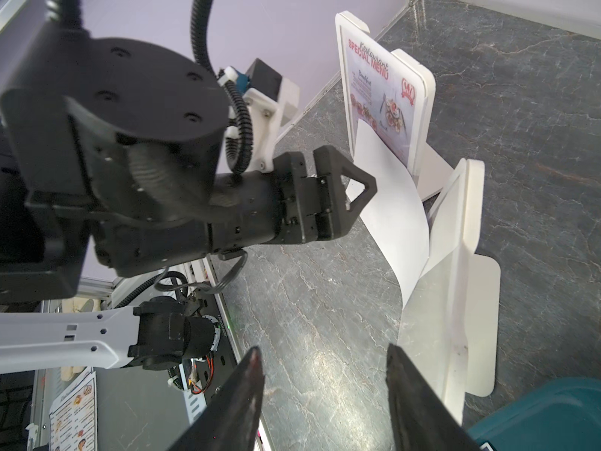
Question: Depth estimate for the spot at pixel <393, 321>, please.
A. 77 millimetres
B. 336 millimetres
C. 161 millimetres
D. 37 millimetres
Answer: B

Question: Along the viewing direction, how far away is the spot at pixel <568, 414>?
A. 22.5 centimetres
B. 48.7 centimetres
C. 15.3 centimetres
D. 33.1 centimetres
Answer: A

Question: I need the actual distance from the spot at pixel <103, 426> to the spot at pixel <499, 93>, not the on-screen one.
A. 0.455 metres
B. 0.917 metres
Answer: B

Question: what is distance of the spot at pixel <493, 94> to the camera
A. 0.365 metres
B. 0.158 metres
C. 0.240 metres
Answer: A

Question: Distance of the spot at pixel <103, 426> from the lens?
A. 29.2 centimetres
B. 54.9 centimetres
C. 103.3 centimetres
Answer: B

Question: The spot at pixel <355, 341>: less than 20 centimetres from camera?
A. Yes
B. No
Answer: B

